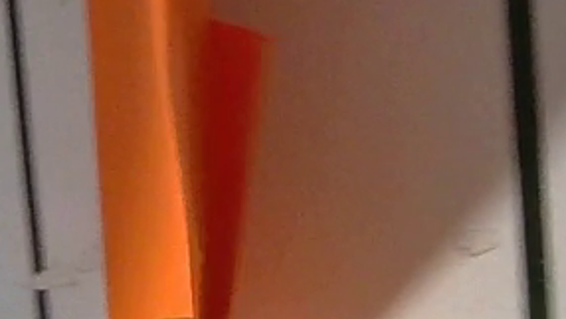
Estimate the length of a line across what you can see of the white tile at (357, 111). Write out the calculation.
True size ≈ 3.9 cm
Edges: (265, 118), (507, 102)
Apparent size = sqrt((507 - 265)^2 + (118 - 102)^2) = 243 px
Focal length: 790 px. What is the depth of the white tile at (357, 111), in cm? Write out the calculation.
Depth = focal length * true size / apparent size = 790 * 3.9 / 243 = 12.7 cm
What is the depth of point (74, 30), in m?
0.158
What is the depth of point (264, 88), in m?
0.135
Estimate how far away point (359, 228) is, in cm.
12.8
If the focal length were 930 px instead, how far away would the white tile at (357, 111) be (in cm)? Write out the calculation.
Depth = focal length * true size / apparent size = 930 * 3.9 / 243 = 14.9 cm
